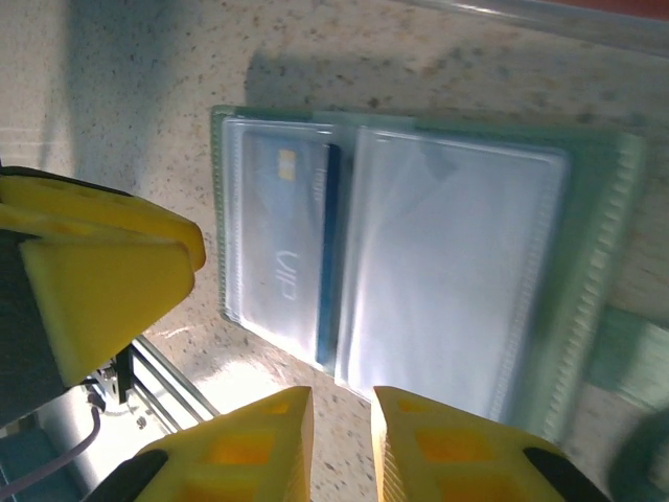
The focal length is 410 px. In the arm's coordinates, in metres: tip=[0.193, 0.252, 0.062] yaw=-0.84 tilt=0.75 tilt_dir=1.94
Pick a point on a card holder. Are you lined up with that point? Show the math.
Card holder: pixel (450, 293)
Where the gripper would land, going straight down: (438, 343)
Error right in the picture ≈ 0.003 m
Error up in the picture ≈ 0.016 m
Picture right, in the arm's axes = (cos(yaw), sin(yaw)) = (cos(-0.84), sin(-0.84)) = (0.667, -0.745)
Picture up, in the arm's axes = (-sin(yaw), cos(yaw)) = (0.745, 0.667)
Move = error right × picture right + error up × picture up = 0.003 × (0.667, -0.745) + 0.016 × (0.745, 0.667) = (0.014, 0.008) m
Goal = tip + move = (0.193, 0.252) + (0.014, 0.008) = (0.207, 0.260) m
Length of the move = √(0.014² + 0.008²) = 0.016 m
Lined up (within 0.02 m)? 0.016 < 0.02, so yes
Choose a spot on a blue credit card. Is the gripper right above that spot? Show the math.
Blue credit card: pixel (282, 251)
Where the gripper would land, going straight down: (438, 343)
Error right in the picture ≈ -0.068 m
Error up in the picture ≈ 0.020 m
Picture right, in the arm's axes = (cos(yaw), sin(yaw)) = (cos(-0.84), sin(-0.84)) = (0.667, -0.745)
Picture up, in the arm's axes = (-sin(yaw), cos(yaw)) = (0.745, 0.667)
Move = error right × picture right + error up × picture up = -0.068 × (0.667, -0.745) + 0.020 × (0.745, 0.667) = (-0.030, 0.064) m
Goal = tip + move = (0.193, 0.252) + (-0.030, 0.064) = (0.163, 0.316) m
Length of the move = √((-0.030)² + 0.064²) = 0.071 m
Lined up (within 0.02 m)? 0.071 ≥ 0.02, so no
